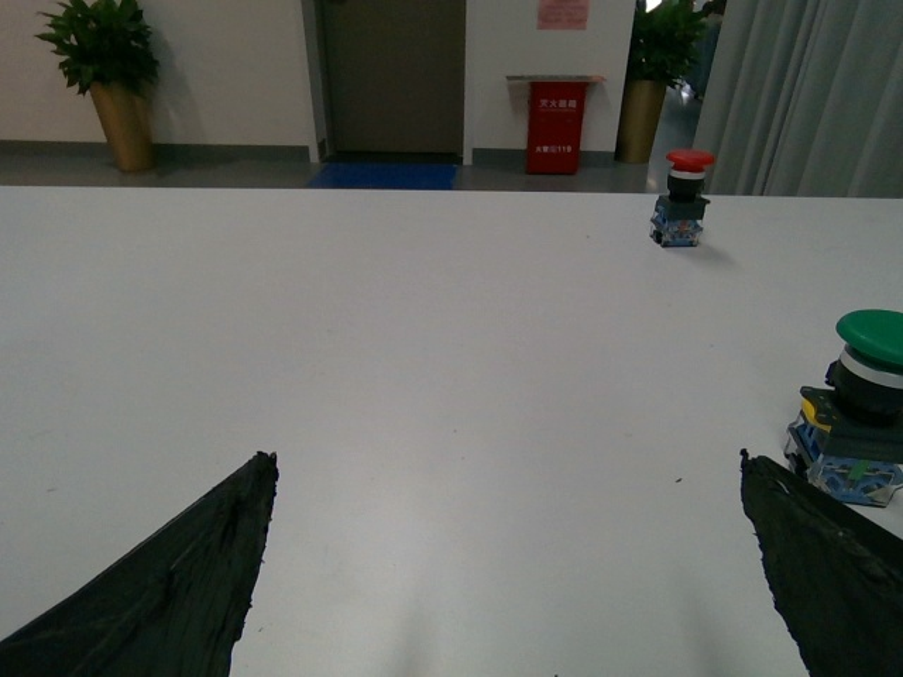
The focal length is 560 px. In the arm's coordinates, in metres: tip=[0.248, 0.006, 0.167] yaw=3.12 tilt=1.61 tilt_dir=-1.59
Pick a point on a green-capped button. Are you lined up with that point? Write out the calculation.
Green-capped button: at (861, 409)
Going straight down, the gripper lands: below the image
Offset right in the image ≈ 0.143 m
Offset up in the image ≈ 0.096 m
Image right, in the arm's axes = (cos(yaw), sin(yaw)) = (cos(3.12), sin(3.12)) = (-1.000, 0.022)
Image up, in the arm's axes = (-sin(yaw), cos(yaw)) = (-0.022, -1.000)
Move = offset right × image right + offset up × image up = 0.143 × (-1.000, 0.022) + 0.096 × (-0.022, -1.000) = (-0.145, -0.093) m
New position = tip + move = (0.248, 0.006) + (-0.145, -0.093) = (0.103, -0.087) m
Length of the move = √((-0.145)² + (-0.093)²) = 0.172 m
Lined up (within 0.02 m)? 0.172 ≥ 0.02, so no
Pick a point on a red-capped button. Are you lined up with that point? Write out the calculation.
Red-capped button: at (683, 198)
Going straight down, the gripper lands: below the image
Offset right in the image ≈ 0.179 m
Offset up in the image ≈ 0.389 m
Image right, in the arm's axes = (cos(yaw), sin(yaw)) = (cos(3.12), sin(3.12)) = (-1.000, 0.022)
Image up, in the arm's axes = (-sin(yaw), cos(yaw)) = (-0.022, -1.000)
Move = offset right × image right + offset up × image up = 0.179 × (-1.000, 0.022) + 0.389 × (-0.022, -1.000) = (-0.188, -0.385) m
New position = tip + move = (0.248, 0.006) + (-0.188, -0.385) = (0.060, -0.379) m
Length of the move = √((-0.188)² + (-0.385)²) = 0.428 m
Lined up (within 0.02 m)? 0.428 ≥ 0.02, so no
